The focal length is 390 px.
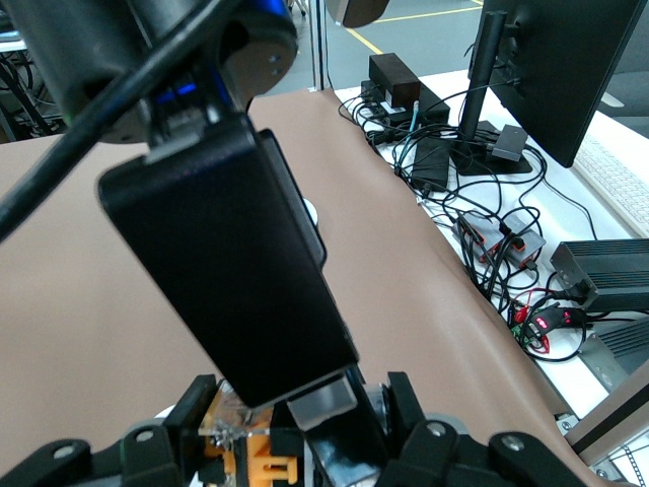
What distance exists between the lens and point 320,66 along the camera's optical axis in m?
1.28

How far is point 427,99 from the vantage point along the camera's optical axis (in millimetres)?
1093

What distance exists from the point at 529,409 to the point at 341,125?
0.85 m

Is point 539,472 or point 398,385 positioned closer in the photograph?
point 539,472

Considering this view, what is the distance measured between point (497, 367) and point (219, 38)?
23.95 inches

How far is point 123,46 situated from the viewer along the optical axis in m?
0.10

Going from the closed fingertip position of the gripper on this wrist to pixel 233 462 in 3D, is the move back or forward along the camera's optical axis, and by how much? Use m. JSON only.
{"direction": "back", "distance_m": 0.041}

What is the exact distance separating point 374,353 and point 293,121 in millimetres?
783

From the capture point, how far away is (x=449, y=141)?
98.9 centimetres

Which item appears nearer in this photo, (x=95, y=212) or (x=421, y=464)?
(x=421, y=464)

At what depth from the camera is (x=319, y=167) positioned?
97.9 cm

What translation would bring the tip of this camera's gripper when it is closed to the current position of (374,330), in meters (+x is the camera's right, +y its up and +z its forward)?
(0.089, -0.079, 0.478)

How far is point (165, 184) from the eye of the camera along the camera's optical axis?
0.296ft

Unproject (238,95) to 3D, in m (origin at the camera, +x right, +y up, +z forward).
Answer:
(-0.029, 0.050, 0.131)

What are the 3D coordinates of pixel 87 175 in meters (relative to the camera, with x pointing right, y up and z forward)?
(-0.609, 0.179, 0.992)

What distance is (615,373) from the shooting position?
0.55 m

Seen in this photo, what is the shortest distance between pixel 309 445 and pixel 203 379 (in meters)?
0.05

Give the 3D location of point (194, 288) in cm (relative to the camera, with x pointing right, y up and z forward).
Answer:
(-3.4, -1.1, 10.1)

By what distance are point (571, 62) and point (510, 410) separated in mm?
588

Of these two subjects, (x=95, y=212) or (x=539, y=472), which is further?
(x=95, y=212)

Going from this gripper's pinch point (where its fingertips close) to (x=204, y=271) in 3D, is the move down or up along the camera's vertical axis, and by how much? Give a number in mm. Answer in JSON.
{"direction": "up", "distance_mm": 53}

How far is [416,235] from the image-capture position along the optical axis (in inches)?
31.27

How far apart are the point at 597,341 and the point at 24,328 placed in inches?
36.38

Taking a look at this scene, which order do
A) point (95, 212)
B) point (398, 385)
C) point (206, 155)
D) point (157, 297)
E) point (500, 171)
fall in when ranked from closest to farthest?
point (206, 155) < point (398, 385) < point (157, 297) < point (95, 212) < point (500, 171)

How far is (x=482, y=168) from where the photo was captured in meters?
0.94

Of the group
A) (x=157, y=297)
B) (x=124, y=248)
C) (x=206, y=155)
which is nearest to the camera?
(x=206, y=155)

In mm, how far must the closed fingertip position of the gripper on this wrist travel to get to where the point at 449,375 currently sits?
478
